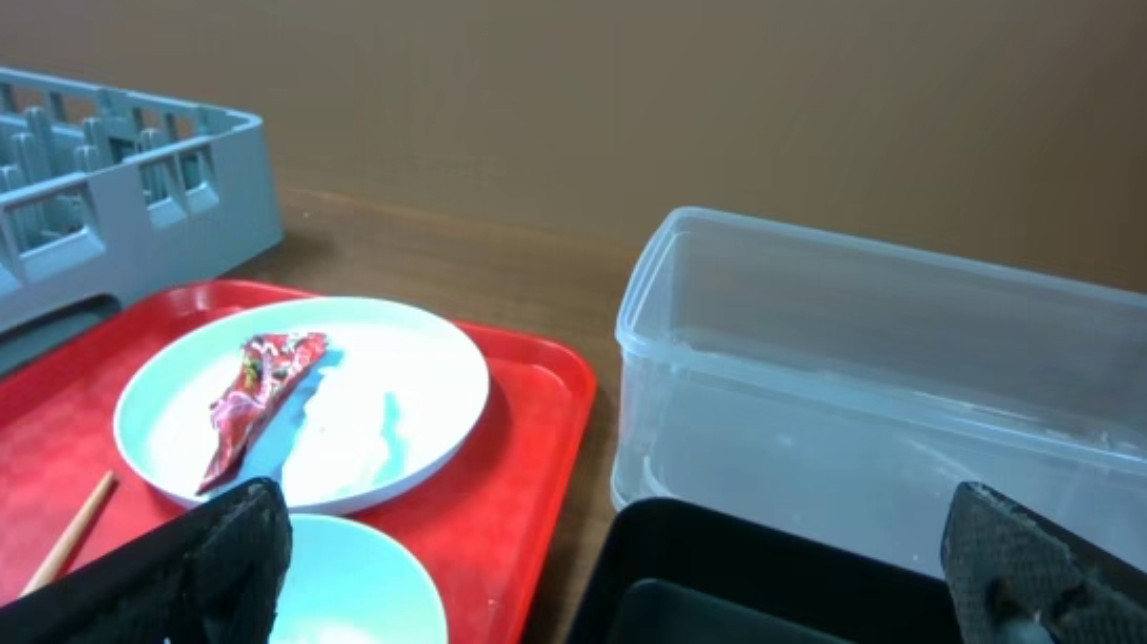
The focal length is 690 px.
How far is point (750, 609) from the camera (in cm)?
29.8
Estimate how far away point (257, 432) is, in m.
0.353
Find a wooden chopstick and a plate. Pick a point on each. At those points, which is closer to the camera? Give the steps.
Wooden chopstick: pixel (78, 527), depth: about 29.1 cm
Plate: pixel (373, 424), depth: about 37.0 cm
Comparison: 29.1 < 37.0
Closer to the camera: wooden chopstick
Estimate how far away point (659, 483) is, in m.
0.326
